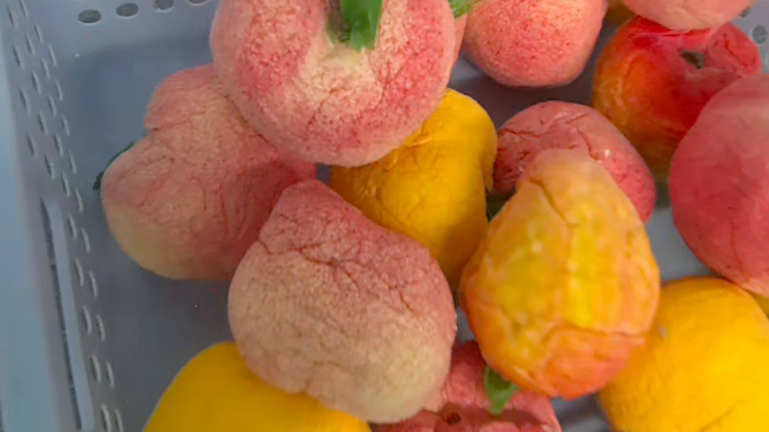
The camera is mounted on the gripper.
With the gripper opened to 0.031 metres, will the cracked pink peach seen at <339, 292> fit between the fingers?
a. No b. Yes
a. No
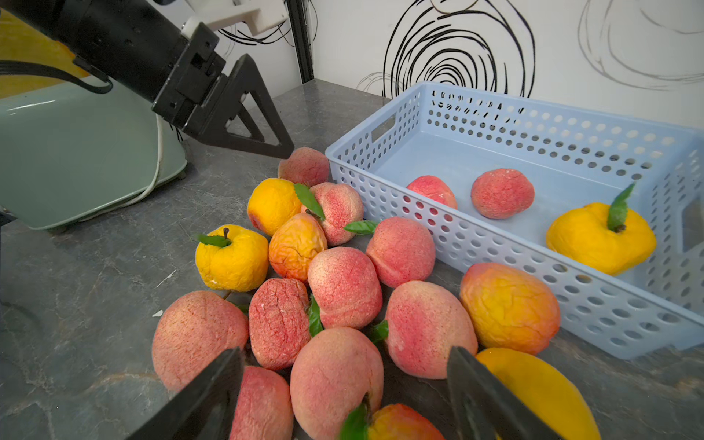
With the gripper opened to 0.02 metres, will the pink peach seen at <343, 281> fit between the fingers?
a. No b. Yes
a. No
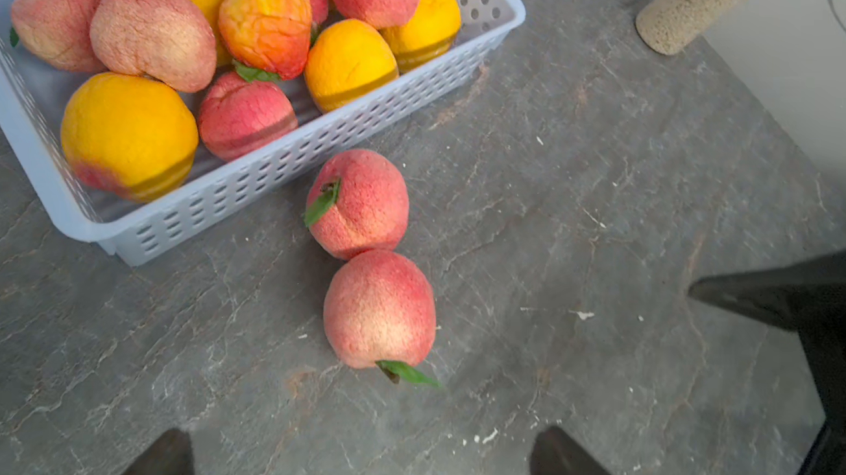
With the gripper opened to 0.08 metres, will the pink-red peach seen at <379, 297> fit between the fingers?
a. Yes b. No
a. Yes
